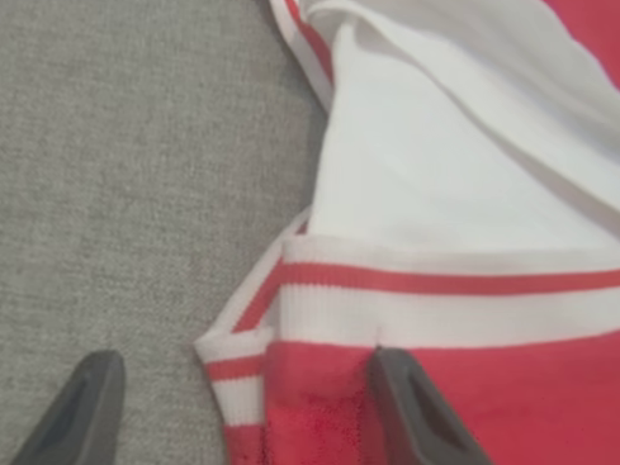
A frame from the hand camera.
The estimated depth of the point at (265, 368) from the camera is 0.104 m.
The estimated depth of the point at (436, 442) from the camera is 0.082 m.
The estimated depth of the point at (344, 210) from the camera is 0.117 m.
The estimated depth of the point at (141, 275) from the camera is 0.118 m.
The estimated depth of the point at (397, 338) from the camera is 0.110 m.
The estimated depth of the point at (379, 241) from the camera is 0.117 m.
